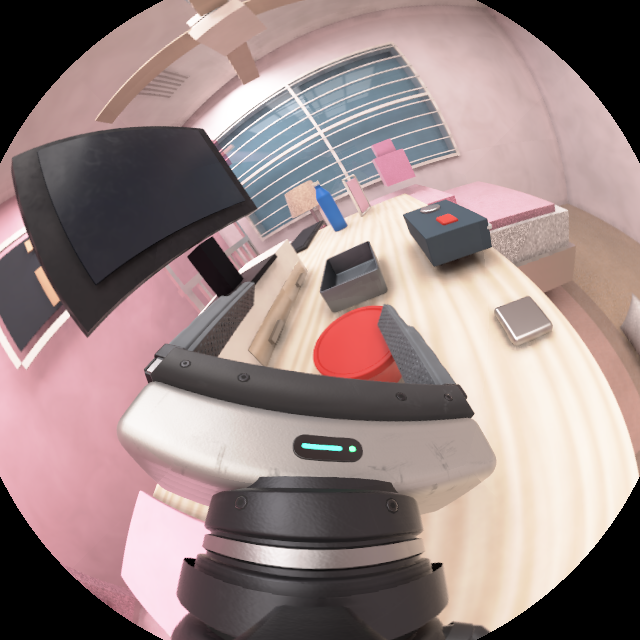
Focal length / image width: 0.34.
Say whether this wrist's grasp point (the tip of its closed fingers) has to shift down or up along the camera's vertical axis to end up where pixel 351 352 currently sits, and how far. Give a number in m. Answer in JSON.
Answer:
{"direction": "down", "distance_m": 0.048}

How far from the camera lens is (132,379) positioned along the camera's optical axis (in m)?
1.07

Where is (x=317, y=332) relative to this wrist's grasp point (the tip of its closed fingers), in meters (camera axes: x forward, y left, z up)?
(0.164, 0.003, -0.037)

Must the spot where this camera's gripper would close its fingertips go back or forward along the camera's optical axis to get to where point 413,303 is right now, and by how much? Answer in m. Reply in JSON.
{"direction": "forward", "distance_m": 0.090}

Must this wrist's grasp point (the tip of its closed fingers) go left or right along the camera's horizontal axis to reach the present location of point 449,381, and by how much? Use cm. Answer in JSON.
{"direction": "right", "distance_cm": 7.6}

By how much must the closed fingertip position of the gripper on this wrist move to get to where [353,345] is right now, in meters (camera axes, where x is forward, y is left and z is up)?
(0.010, -0.036, -0.042)

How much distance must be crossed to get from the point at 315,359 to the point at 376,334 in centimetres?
7.0

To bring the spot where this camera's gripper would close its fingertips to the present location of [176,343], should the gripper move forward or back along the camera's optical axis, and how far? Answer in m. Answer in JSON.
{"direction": "back", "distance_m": 0.115}

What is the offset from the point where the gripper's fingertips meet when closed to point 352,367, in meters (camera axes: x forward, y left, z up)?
(-0.012, -0.032, -0.060)

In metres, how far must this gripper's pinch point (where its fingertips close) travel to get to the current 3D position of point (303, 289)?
0.36

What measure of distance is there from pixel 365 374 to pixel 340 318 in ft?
0.32

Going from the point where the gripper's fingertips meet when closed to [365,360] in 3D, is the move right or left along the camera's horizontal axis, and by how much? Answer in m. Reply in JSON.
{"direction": "right", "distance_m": 0.044}

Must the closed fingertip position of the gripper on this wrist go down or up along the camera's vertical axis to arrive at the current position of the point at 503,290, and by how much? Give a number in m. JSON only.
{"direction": "up", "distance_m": 0.024}

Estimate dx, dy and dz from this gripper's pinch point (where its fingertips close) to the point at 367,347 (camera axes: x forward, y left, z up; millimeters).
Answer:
(-2, -48, -42)

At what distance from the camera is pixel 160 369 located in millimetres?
62

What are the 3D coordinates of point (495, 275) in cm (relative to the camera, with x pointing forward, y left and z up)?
(23.8, -26.0, 6.6)

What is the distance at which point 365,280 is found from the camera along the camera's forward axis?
34.0 cm

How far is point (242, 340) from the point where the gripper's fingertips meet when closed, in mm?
190

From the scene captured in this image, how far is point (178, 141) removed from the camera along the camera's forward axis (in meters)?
0.32

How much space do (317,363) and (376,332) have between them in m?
0.07
